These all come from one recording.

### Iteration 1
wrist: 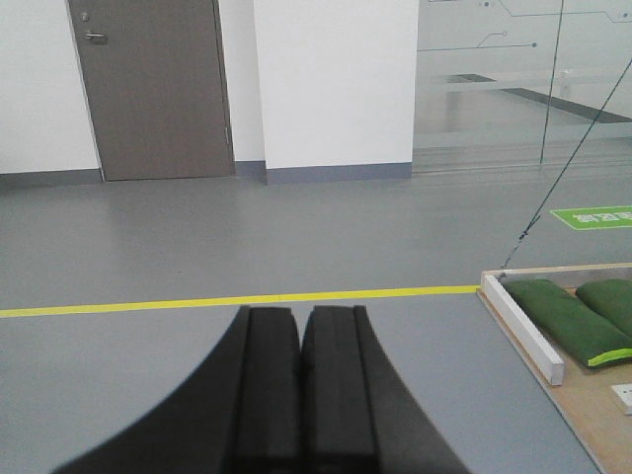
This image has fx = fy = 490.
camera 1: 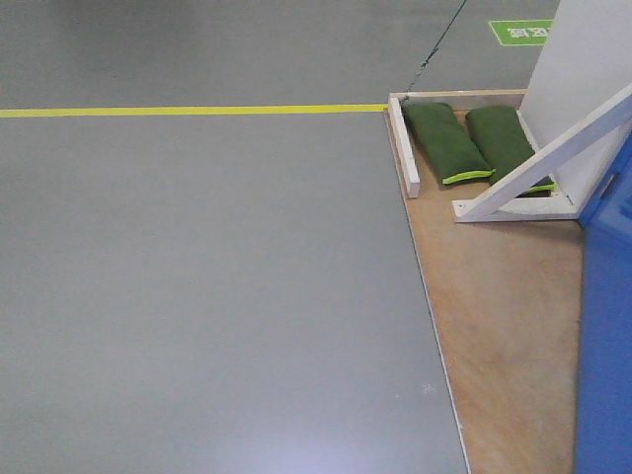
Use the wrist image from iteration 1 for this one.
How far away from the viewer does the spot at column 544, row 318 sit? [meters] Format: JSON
{"result_m": 1.5}
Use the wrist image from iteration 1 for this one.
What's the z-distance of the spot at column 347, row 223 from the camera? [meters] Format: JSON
{"result_m": 2.5}

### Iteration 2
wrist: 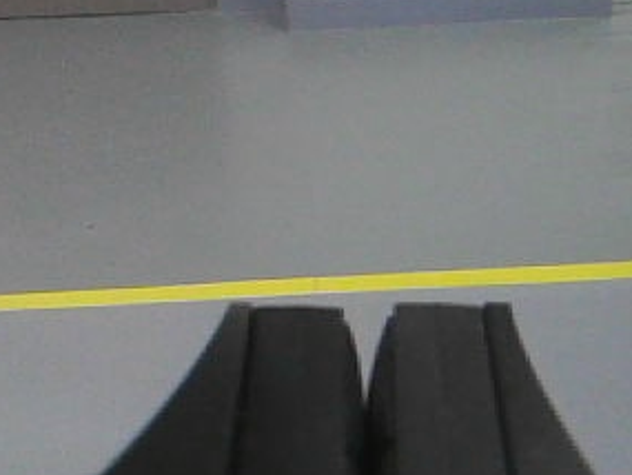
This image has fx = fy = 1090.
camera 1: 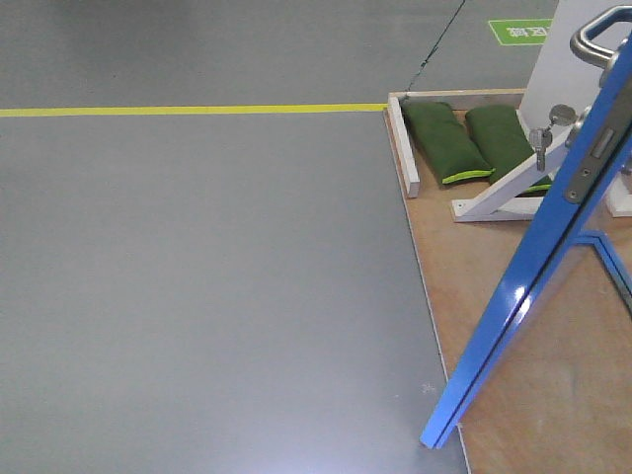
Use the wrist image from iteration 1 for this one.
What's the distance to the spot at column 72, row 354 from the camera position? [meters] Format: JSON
{"result_m": 1.6}

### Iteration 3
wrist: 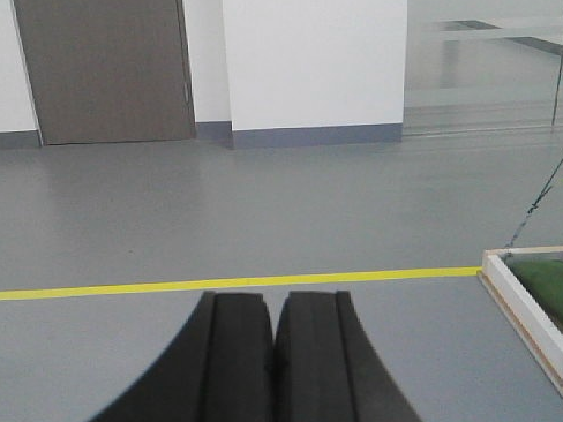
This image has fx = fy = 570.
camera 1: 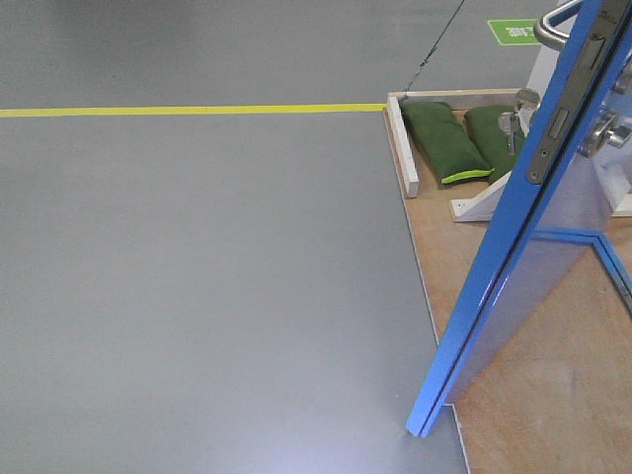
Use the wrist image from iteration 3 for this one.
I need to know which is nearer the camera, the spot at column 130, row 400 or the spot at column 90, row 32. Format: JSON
{"result": "spot at column 130, row 400"}
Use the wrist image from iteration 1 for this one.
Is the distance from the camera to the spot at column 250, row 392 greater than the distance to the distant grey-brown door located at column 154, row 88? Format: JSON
{"result": false}
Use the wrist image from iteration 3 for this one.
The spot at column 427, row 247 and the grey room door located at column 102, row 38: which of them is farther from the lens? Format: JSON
{"result": "grey room door located at column 102, row 38"}
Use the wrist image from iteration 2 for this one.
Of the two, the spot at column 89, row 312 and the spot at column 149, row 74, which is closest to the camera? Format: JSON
{"result": "spot at column 89, row 312"}
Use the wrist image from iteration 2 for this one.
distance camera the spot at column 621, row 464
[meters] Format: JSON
{"result_m": 1.4}
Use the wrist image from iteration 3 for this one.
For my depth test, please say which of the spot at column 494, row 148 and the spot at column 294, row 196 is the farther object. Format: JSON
{"result": "spot at column 494, row 148"}
